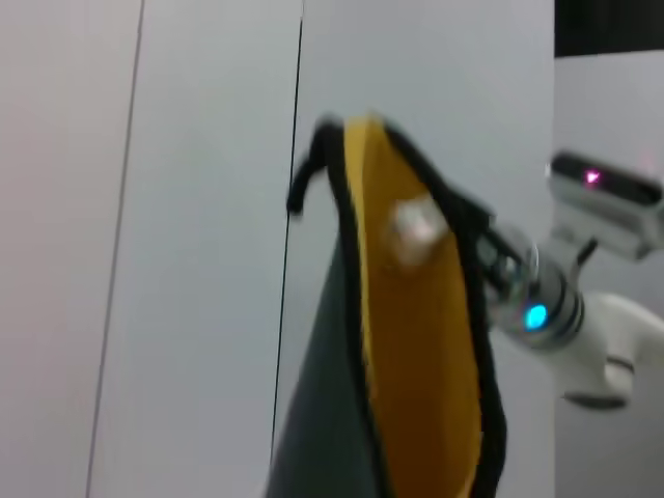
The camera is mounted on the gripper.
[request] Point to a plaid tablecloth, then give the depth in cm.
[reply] not in frame
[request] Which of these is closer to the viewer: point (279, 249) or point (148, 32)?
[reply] point (148, 32)
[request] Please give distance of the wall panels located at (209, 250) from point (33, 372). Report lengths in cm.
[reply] 28.0 cm
